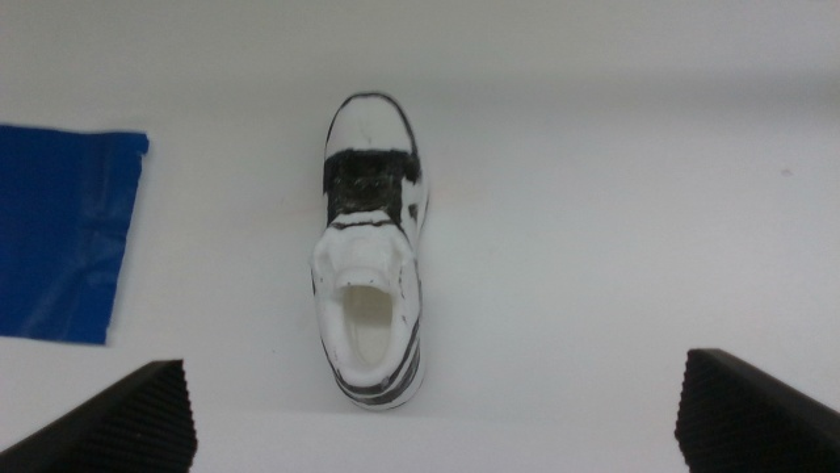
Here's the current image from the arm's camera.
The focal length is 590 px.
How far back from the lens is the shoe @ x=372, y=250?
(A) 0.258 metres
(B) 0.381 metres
A
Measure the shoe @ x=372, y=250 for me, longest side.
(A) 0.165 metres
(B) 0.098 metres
A
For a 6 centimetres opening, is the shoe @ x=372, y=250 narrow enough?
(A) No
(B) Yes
B
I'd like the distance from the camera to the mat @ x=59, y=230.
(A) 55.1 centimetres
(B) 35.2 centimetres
B
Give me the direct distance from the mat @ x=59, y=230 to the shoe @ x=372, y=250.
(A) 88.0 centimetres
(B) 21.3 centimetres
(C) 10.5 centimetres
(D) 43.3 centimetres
B
